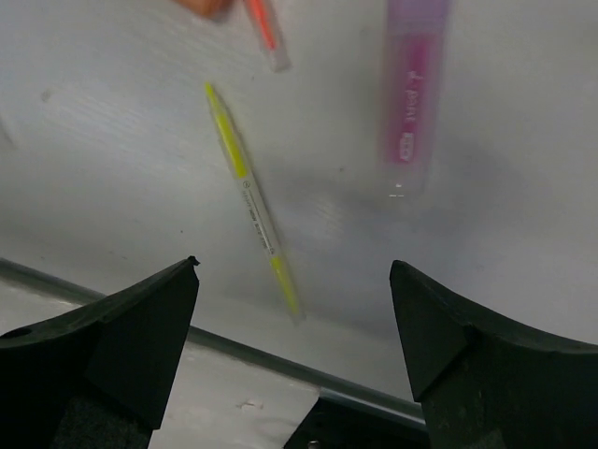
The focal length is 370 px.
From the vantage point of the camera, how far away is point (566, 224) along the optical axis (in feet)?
0.640

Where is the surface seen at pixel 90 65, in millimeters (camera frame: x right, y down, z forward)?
(-97, -70, 163)

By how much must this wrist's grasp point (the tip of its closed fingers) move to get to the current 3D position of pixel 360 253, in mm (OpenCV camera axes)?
(36, -2, 57)

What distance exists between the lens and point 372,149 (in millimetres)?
178

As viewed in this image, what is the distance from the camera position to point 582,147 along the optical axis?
17.5cm

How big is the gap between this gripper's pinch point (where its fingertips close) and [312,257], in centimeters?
6.0

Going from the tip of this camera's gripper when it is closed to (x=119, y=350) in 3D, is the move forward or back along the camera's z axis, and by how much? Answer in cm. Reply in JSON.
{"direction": "back", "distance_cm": 6.0}

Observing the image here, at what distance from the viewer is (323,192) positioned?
18.9 centimetres

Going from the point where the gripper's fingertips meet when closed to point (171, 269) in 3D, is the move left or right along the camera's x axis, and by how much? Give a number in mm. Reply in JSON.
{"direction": "left", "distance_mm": 42}

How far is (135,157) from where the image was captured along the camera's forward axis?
18.2 cm

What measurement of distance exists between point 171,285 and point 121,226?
9.9cm

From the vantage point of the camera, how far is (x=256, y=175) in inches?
7.31

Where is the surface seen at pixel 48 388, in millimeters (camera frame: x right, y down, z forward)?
(-47, 30, 65)

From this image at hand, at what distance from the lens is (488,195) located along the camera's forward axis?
0.188 metres

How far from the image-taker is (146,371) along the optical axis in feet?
0.341

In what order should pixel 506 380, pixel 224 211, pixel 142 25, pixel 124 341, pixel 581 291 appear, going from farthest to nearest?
pixel 581 291
pixel 224 211
pixel 142 25
pixel 124 341
pixel 506 380

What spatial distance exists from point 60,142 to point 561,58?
0.236 meters

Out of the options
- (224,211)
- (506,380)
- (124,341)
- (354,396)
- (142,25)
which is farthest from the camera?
(354,396)

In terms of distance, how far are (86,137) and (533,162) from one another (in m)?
0.221

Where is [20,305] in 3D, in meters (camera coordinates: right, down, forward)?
(-0.180, 0.052, 0.227)

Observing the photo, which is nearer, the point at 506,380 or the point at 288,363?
the point at 506,380

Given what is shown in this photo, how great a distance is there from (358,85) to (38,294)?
223mm

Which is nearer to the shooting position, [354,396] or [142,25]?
[142,25]

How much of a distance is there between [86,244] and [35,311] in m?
0.066

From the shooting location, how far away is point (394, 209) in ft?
0.633

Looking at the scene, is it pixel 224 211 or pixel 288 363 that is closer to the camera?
pixel 224 211

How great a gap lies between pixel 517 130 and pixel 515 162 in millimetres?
16
